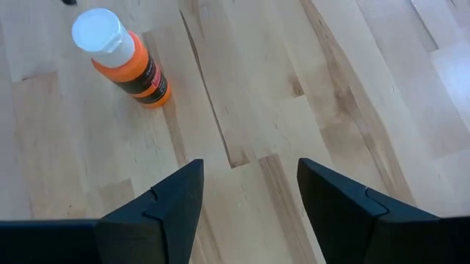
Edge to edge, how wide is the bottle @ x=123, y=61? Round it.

0.03 meters.

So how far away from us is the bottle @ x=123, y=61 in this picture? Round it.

0.14 meters.

